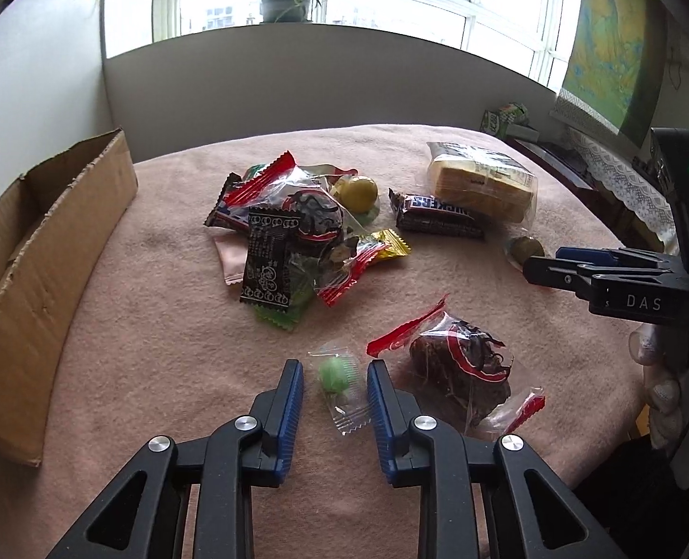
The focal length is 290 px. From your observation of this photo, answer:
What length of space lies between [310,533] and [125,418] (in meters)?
0.096

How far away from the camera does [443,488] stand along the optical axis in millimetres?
52

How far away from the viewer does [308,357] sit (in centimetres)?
13.0

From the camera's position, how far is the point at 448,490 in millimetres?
51

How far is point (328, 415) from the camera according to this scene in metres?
0.112

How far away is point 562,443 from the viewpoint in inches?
3.95

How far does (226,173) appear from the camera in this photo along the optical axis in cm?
24.1

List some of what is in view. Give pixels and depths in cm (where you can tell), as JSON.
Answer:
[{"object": "grey partition wall", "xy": [293, 74], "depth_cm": 57.8}, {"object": "red-trimmed clear bag", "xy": [461, 368]}, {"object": "open cardboard box", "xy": [24, 262]}]

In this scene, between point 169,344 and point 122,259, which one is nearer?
point 169,344

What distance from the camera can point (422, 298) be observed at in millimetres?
162

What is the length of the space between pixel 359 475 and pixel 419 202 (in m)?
0.174

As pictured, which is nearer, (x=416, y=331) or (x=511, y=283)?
(x=416, y=331)

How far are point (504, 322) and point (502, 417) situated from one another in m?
0.072

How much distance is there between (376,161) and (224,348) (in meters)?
0.229

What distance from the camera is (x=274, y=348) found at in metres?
0.132

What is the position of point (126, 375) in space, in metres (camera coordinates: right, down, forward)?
(-0.109, 0.047, 0.109)

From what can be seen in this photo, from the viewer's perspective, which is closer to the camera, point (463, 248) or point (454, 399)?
point (454, 399)

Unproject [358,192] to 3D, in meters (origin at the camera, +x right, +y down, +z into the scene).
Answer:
(0.010, -0.062, 0.200)
